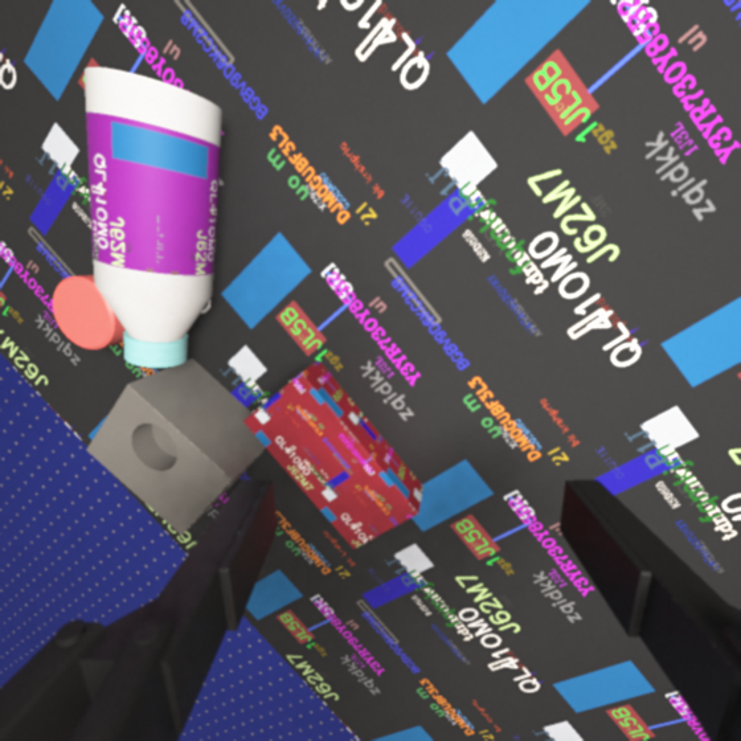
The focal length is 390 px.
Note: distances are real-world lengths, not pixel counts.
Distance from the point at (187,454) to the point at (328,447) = 7 cm
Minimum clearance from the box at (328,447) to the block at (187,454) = 1 cm
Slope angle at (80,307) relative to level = 0°
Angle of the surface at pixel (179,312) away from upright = 21°
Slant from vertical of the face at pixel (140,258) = 64°
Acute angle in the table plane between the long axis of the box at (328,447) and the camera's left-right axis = 50°
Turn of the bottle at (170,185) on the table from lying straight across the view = 79°
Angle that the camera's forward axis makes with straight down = 22°
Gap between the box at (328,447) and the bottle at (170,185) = 5 cm
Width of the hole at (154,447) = 3 cm
